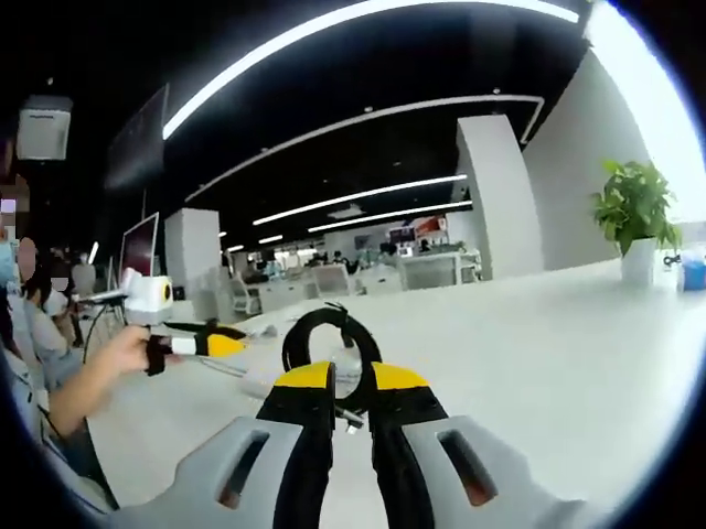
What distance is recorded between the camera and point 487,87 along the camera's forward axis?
177.8 cm

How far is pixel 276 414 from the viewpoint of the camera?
0.066m

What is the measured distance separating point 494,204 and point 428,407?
9.778 feet

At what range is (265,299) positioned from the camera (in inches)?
123.13

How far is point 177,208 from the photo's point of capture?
4098mm

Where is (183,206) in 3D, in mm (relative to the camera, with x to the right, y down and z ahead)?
(-3731, -1296, 4100)

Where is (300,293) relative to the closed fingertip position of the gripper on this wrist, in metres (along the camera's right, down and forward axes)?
(-0.670, 0.307, 2.796)

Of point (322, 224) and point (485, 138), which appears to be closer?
point (485, 138)

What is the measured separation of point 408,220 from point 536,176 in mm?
3020

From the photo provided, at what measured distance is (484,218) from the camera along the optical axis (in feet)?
7.983

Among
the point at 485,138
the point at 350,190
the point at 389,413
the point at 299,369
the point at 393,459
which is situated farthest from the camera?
the point at 350,190

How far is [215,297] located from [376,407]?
445.5 centimetres

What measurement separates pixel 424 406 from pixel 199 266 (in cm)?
499.9

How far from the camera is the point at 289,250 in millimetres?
5233

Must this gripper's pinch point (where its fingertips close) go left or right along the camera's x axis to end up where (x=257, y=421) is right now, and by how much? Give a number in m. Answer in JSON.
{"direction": "left", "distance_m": 0.043}

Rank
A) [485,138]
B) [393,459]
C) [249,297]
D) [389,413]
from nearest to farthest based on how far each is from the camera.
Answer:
[393,459]
[389,413]
[485,138]
[249,297]

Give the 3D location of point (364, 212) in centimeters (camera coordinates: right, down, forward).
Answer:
(26.4, -116.1, 506.0)

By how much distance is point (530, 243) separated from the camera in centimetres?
222.7

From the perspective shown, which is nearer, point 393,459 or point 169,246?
point 393,459

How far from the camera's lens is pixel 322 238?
5252 millimetres

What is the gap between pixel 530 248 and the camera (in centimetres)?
222.8

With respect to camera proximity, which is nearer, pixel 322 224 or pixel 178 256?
pixel 178 256

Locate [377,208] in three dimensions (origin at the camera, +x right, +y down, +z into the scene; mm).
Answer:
(553, -1233, 5028)

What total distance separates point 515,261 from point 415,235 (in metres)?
2.878

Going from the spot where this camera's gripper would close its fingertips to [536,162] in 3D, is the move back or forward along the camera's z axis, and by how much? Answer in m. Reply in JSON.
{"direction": "forward", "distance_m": 2.215}

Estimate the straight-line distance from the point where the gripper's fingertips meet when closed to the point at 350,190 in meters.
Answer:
4.741

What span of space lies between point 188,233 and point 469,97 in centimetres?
522.4
